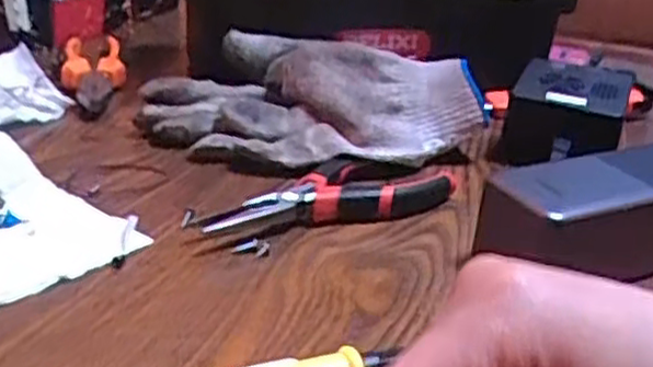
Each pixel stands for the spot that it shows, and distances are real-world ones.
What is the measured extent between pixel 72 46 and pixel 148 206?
23.6 centimetres

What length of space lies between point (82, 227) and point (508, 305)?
0.291 meters

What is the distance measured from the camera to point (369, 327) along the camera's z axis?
1.205 ft

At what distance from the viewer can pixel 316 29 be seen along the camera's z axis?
57.5 centimetres

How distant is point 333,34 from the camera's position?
576mm

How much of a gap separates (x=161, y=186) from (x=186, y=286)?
99mm

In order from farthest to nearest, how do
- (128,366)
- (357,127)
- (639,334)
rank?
(357,127) > (128,366) > (639,334)

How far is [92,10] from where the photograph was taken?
2.219 feet

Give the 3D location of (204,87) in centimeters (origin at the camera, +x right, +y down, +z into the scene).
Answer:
(-8.3, -6.5, 54.6)

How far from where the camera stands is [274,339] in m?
0.351

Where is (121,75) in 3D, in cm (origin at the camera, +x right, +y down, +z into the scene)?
(-14.9, -7.9, 58.4)

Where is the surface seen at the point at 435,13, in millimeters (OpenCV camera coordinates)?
(88, -137, 644)

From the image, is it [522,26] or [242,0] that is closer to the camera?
[242,0]

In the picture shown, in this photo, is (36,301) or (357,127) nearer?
(36,301)

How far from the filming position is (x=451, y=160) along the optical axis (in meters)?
0.541

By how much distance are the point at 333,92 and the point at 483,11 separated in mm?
192

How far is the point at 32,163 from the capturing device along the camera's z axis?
452mm

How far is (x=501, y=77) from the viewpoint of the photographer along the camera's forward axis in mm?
822

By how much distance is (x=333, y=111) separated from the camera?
50.5 cm

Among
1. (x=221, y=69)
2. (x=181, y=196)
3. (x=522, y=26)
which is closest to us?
(x=181, y=196)

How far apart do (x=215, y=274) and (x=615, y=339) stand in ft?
0.834

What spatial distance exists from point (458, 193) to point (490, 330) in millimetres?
323
